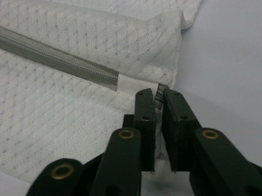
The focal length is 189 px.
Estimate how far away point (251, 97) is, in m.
0.139
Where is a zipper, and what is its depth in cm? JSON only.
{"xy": [45, 55], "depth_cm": 13.3}
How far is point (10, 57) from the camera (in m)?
0.138
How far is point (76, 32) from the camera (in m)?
0.125
